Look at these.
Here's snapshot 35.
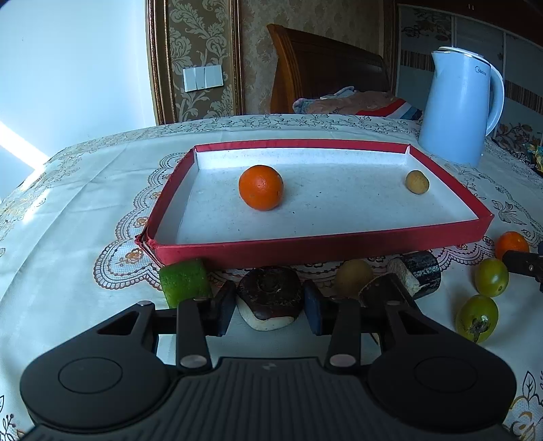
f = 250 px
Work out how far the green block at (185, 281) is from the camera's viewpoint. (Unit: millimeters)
143 millimetres
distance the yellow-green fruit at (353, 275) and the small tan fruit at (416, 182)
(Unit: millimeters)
185 millimetres
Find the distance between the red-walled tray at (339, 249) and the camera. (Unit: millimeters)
177 millimetres
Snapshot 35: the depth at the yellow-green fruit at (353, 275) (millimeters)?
152 millimetres
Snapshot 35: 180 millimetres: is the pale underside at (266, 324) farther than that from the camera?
no
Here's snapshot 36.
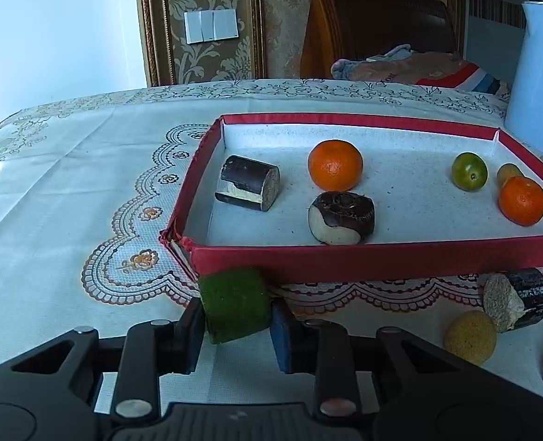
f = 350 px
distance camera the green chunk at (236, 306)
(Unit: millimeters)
139 millimetres
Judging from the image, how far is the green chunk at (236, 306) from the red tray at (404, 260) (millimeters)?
94 millimetres
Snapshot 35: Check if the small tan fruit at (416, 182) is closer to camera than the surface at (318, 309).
no
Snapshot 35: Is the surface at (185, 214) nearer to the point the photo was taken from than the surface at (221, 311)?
no
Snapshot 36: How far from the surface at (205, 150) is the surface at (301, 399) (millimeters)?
198 millimetres
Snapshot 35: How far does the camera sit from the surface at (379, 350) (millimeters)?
125 millimetres
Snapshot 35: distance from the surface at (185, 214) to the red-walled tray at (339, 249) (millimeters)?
152 millimetres
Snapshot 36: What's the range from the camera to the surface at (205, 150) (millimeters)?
267 millimetres
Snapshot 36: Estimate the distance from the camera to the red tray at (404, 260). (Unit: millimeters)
176 millimetres
